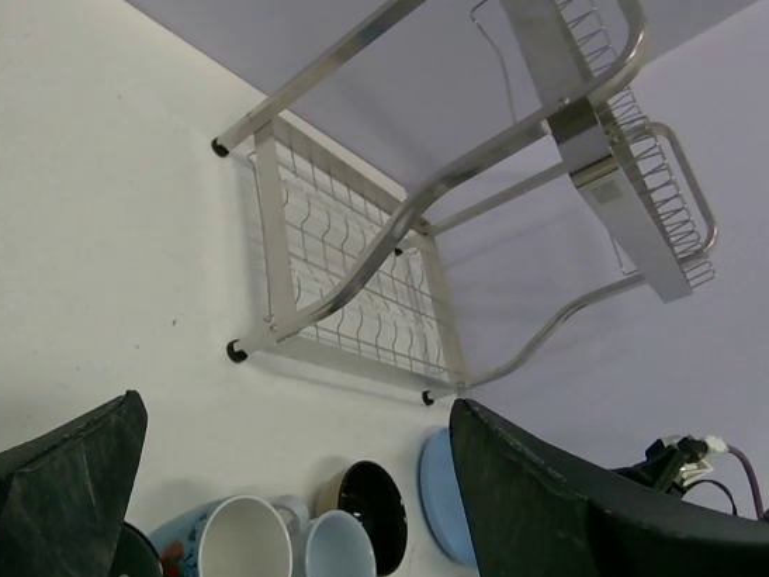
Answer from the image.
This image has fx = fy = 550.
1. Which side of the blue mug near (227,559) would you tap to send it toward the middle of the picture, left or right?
left
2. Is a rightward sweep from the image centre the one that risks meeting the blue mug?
no
